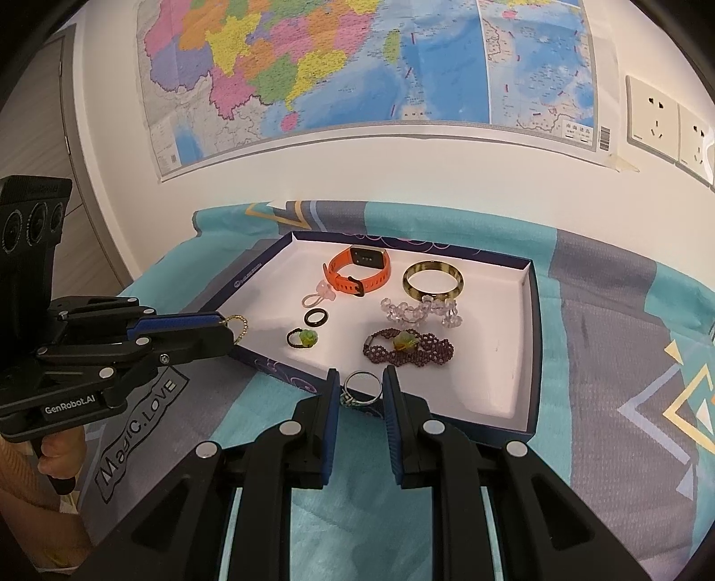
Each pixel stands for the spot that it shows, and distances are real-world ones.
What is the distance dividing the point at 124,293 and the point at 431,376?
1.705 feet

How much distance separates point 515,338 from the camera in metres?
0.21

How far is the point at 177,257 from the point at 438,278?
472 mm

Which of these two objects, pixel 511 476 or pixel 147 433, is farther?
pixel 147 433

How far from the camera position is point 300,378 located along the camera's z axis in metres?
0.18

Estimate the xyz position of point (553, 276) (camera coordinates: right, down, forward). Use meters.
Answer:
(0.244, -0.041, 0.282)

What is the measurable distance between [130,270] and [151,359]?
1476mm

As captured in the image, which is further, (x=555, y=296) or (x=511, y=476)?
(x=555, y=296)

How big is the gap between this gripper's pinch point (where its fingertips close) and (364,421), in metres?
0.06

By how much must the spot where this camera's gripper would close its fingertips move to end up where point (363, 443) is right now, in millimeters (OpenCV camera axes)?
(2, 51, 35)

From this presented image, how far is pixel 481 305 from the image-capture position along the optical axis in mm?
240

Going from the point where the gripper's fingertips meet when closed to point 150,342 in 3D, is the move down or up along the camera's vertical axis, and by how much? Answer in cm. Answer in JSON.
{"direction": "up", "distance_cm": 2.1}

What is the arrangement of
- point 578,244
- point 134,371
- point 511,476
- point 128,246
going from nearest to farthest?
point 511,476 < point 134,371 < point 578,244 < point 128,246

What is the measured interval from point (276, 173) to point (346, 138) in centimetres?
14.6

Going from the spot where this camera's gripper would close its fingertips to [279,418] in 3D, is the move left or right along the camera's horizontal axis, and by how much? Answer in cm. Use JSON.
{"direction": "left", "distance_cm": 6.0}

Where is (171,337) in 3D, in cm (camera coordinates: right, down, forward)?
(-9.2, 1.4, 11.2)

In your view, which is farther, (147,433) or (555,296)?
(555,296)

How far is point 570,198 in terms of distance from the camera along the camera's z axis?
0.23 metres

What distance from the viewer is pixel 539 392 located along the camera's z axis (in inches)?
5.40

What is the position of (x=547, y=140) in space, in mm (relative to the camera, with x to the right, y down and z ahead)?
(212, -190, 209)

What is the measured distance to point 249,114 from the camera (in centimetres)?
34.2

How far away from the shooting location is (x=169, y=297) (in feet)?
1.10

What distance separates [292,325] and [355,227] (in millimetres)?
190

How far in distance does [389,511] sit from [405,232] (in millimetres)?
315

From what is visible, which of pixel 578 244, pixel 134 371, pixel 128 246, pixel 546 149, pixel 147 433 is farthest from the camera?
pixel 128 246

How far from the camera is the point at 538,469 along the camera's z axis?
0.05 m

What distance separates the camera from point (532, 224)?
0.899 ft
